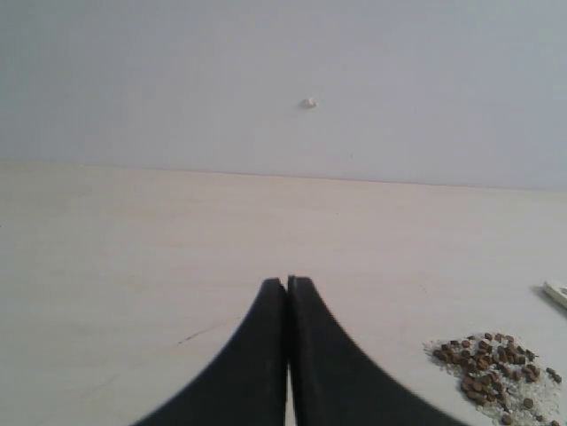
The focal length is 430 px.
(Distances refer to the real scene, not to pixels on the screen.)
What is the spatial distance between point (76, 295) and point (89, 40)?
1.197 feet

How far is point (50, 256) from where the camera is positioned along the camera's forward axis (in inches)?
18.61

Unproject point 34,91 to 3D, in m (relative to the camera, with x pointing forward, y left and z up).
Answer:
(0.629, 0.352, 0.144)

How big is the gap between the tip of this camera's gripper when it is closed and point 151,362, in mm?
286

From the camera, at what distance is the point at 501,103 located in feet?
2.418

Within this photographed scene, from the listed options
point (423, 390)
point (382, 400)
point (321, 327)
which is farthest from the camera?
point (423, 390)

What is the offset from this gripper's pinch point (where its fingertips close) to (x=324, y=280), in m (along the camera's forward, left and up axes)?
(0.368, -0.046, -0.066)

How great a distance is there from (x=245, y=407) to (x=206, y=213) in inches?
21.34

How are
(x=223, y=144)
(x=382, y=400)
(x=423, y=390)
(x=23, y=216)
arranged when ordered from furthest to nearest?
(x=223, y=144) > (x=23, y=216) > (x=423, y=390) > (x=382, y=400)

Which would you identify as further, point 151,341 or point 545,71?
point 545,71

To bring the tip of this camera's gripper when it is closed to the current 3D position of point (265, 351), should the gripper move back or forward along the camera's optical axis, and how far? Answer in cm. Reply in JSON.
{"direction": "back", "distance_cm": 4.0}

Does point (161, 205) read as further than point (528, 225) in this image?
No

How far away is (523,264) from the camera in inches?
22.42

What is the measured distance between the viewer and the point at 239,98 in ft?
2.217

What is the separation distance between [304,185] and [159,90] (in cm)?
27.0

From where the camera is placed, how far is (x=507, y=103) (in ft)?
2.422

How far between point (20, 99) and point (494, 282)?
0.680m

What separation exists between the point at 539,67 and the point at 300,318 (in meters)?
0.783

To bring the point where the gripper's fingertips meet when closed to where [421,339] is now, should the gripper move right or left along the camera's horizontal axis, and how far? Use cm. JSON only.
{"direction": "right", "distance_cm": 13.2}

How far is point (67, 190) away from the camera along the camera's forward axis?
608 millimetres

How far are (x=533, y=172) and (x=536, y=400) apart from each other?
0.551 meters

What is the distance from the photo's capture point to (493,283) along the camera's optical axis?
523 millimetres

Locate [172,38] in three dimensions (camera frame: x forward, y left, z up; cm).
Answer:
(62.0, 15.5, 21.8)

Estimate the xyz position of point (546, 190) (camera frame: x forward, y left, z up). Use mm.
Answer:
(831, -498, 5)

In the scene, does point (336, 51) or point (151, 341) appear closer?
point (151, 341)

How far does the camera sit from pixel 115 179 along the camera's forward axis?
25.85 inches

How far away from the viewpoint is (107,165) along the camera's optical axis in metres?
0.695
